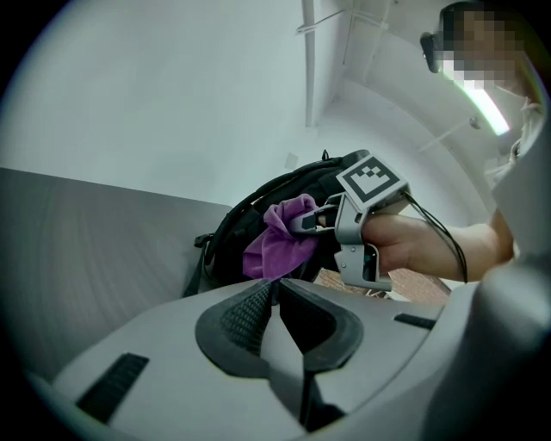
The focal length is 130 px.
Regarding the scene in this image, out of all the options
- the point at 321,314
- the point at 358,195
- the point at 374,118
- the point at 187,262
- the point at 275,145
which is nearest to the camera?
the point at 321,314

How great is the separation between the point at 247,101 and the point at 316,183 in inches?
26.12

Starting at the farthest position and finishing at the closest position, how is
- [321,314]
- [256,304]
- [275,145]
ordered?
[275,145] → [256,304] → [321,314]

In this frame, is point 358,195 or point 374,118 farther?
point 374,118

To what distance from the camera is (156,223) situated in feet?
0.92

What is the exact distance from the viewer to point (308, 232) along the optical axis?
187 millimetres

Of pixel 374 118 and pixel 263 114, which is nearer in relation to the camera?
pixel 263 114

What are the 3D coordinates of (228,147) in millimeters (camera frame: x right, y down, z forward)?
(-262, -387, 661)

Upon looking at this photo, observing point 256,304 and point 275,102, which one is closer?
point 256,304

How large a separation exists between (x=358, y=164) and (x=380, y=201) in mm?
62

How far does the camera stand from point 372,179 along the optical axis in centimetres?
12.9

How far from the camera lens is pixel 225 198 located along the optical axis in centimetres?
91.4

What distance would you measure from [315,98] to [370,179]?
1.65 meters

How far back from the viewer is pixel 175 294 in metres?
0.16

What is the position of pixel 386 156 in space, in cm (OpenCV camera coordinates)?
(172.0, -92.6, 153.3)

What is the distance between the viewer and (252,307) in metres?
0.08

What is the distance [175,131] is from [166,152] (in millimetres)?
83

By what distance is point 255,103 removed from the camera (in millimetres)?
610

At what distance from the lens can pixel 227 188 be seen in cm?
86.9

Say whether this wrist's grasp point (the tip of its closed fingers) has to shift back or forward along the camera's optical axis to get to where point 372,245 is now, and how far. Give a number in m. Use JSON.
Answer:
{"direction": "forward", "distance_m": 0.022}

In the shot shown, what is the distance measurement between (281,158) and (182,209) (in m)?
1.27

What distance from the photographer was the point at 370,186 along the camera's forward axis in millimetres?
128

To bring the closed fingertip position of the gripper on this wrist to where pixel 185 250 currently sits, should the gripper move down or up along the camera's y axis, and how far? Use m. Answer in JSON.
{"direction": "down", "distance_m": 0.029}

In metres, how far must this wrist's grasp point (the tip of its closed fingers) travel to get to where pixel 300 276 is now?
0.20

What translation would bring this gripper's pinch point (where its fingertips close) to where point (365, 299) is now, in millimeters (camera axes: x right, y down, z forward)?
(47, -3, -48)

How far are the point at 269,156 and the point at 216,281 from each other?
1.16 m

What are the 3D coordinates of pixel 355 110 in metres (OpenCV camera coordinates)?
(1.342, -1.761, 1.599)
